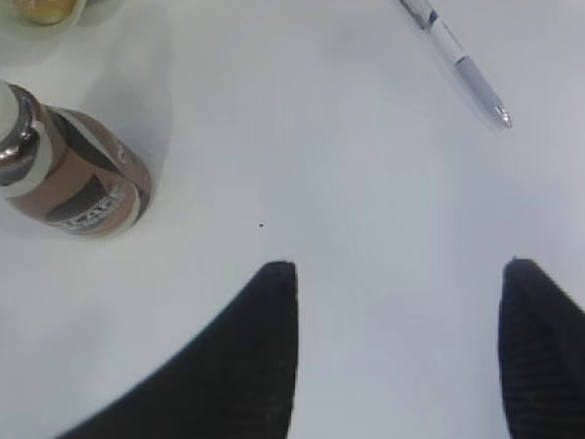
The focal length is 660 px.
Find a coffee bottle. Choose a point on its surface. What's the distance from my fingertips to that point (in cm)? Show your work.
Where the fingertips would meet: pixel (399, 306), depth ≈ 12.0 cm
Coffee bottle: pixel (54, 161), depth ≈ 29.7 cm
Ahead = object depth - fingertip depth = 29.7 - 12.0 = 17.7 cm
Right of the fingertips ≈ -15.1 cm
Down from the fingertips ≈ -1.9 cm
Distance = sqrt(ahead^2 + right^2 + down^2) = sqrt(17.7^2 + (-15.1)^2 + (-1.9)^2) = 23.3 cm
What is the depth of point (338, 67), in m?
0.442
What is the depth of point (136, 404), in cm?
7.4
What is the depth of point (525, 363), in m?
0.102
